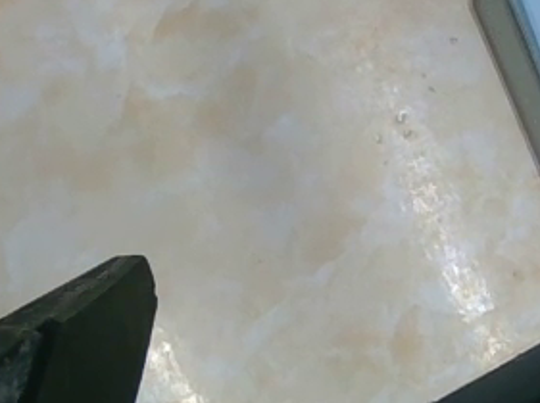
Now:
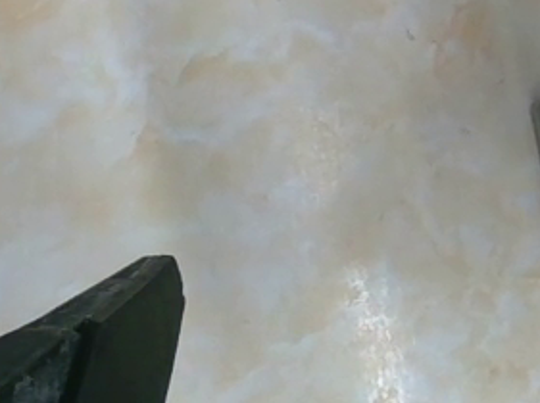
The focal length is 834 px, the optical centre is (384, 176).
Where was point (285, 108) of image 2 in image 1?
[265, 47]
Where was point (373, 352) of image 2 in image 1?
[391, 271]
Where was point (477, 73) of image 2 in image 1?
out of view
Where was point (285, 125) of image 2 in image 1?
[268, 65]
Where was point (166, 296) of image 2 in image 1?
on the gripper
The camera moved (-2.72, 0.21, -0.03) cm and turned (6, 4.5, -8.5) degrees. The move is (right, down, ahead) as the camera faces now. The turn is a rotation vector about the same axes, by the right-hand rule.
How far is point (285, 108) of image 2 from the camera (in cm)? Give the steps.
Match in image 1: (265, 47)
Lens distortion: small
Corrected for the turn = (265, 47) rotated by (-6, -4.5, 8.5) degrees = (213, 113)
Disparity in x = 213 - 285 = -72 px
Pixels from centre = 213 - 384 = -171 px
Depth = (focal length * move right - pixels from centre * move ahead) / disparity = (834 * (-2.72) - (-171) * (-0.03)) / (-72) = (-2268.48 - 5.13) / (-72) = -2273.61 / (-72) = 31.6 cm
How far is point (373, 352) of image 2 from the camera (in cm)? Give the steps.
Match in image 1: (391, 271)
Lens distortion: small
Corrected for the turn = (391, 271) rotated by (-6, -4.5, 8.5) degrees = (304, 356)
Disparity in x = 304 - 373 = -69 px
Pixels from centre = 304 - 384 = -80 px
Depth = (focal length * move right - pixels from centre * move ahead) / disparity = (834 * (-2.72) - (-80) * (-0.03)) / (-69) = (-2268.48 - 2.4) / (-69) = -2270.88 / (-69) = 32.9 cm
